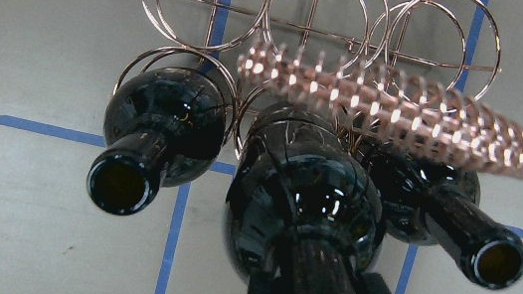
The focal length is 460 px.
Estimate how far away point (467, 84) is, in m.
0.450
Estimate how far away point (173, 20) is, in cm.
42.2
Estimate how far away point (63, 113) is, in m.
0.426
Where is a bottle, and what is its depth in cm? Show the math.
Pixel: (165, 118)
Edges: (104, 127), (215, 158)
Size in pixels = √((215 − 104)² + (158 − 127)²) = 115 px
True size ≈ 6.7 cm
Depth = focal length × true size ÷ size in pixels = 460 × 6.7 ÷ 115 = 26.8 cm
